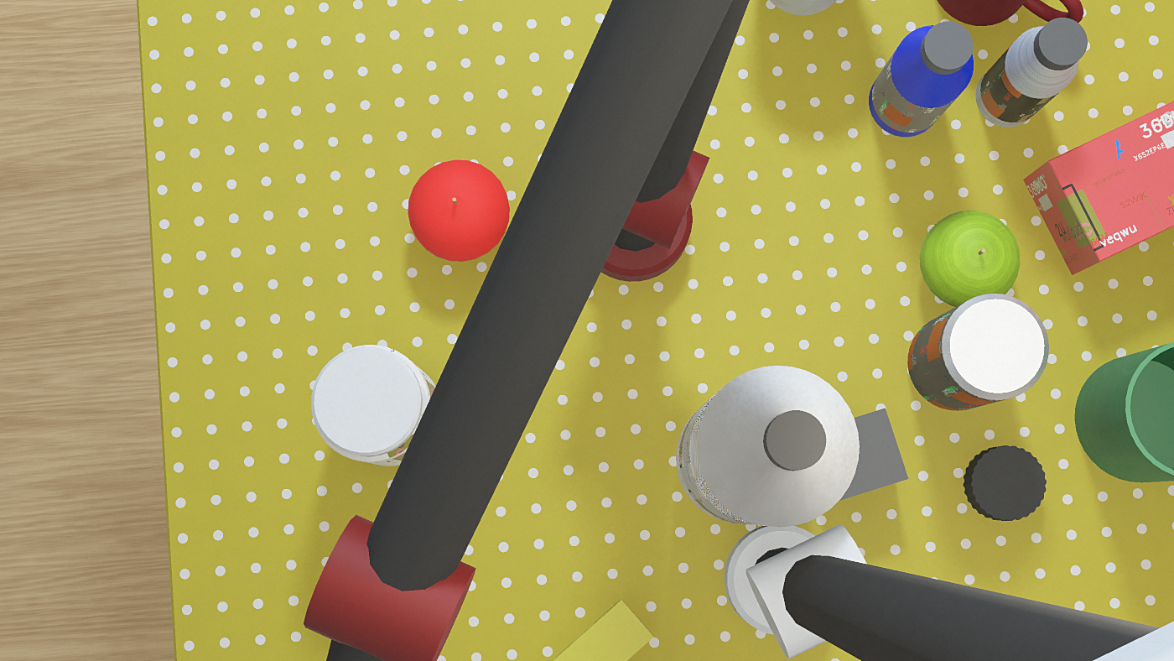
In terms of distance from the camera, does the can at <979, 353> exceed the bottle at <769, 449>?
yes
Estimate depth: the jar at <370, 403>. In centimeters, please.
103.4 cm
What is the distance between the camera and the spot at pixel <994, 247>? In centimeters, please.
111.8 cm
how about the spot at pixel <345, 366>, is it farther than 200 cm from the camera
no
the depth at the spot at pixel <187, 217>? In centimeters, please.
118.0 cm
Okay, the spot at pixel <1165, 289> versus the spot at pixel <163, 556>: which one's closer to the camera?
the spot at pixel <1165, 289>
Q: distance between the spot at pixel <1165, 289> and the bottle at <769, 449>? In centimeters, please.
45.3 cm
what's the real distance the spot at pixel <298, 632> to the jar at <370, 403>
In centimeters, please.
20.7 cm
